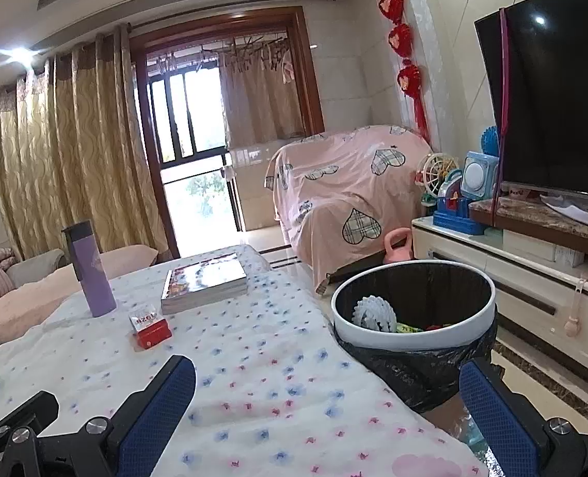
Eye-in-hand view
From the camera's viewpoint, the farther of the bin seen at (x=413, y=312) and pixel (x=294, y=139) is pixel (x=294, y=139).
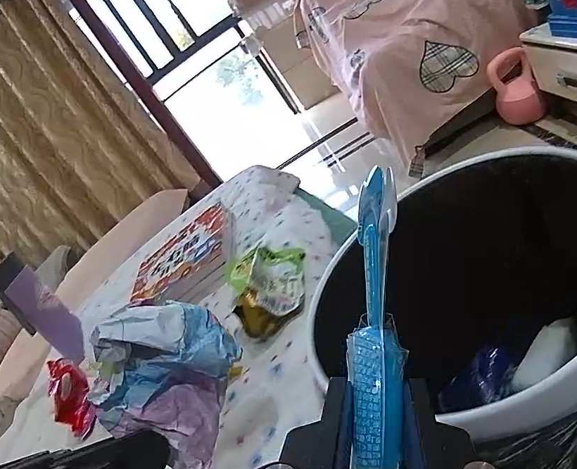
From the camera's viewpoint, the farther of pixel (x=316, y=96) and the blue plastic blister pack seen at (x=373, y=358) is pixel (x=316, y=96).
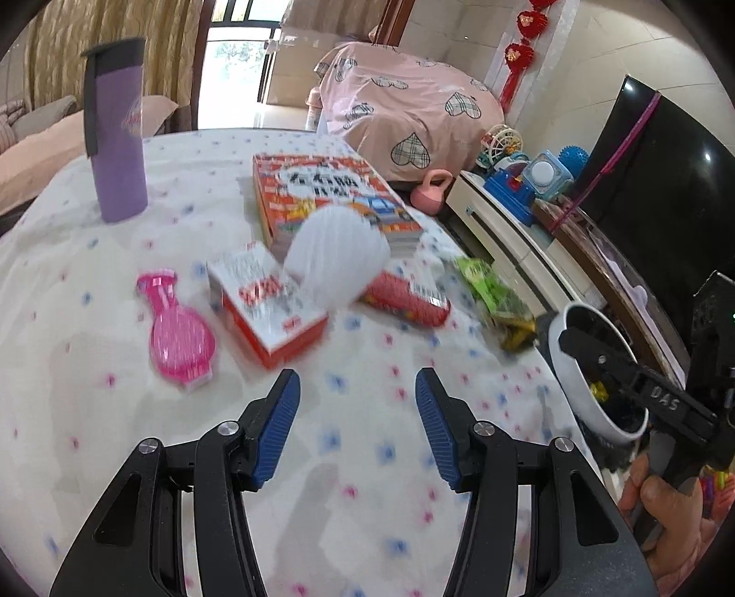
From the camera's viewpoint, the farther of pixel (x=225, y=84) and the pink hairbrush seen at (x=181, y=336) is pixel (x=225, y=84).
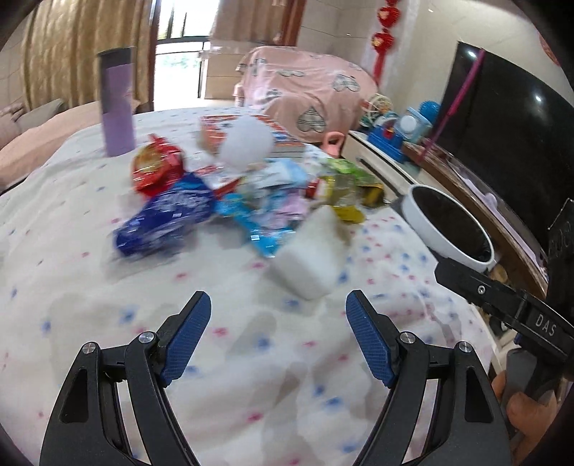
From the camera's viewpoint, the farther of pixel (x=290, y=173) and the bin seen at (x=448, y=226) is the bin seen at (x=448, y=226).
